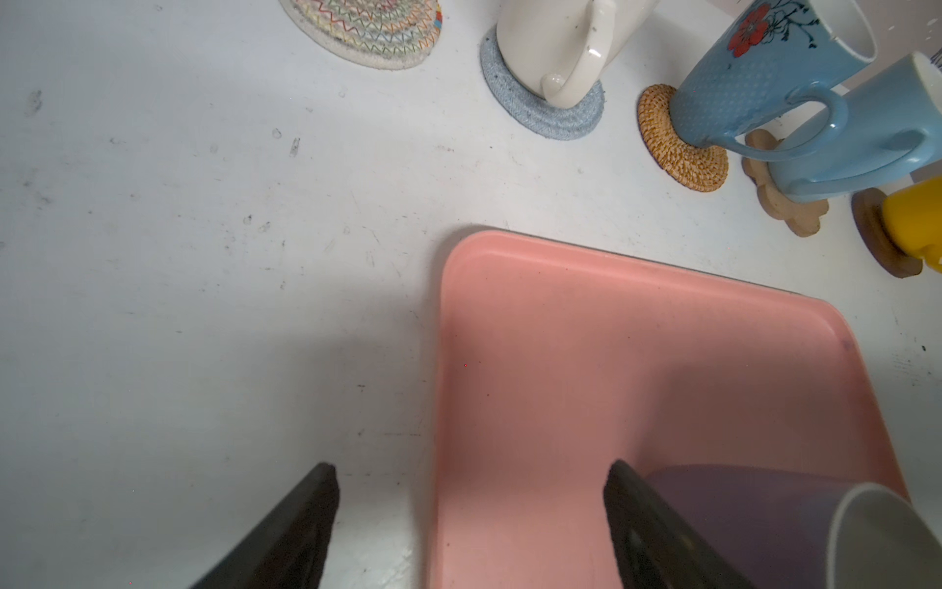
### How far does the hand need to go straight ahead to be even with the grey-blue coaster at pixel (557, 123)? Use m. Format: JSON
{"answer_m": 0.209}

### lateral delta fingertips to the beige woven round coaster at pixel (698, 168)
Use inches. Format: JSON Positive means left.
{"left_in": -8.1}

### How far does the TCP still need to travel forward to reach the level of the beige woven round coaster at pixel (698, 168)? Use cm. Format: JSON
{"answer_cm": 24.8}

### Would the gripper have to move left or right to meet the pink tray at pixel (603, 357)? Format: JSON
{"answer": "right"}

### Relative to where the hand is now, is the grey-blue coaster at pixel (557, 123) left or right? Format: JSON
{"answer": "right"}

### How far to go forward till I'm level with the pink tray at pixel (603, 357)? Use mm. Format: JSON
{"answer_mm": 101}

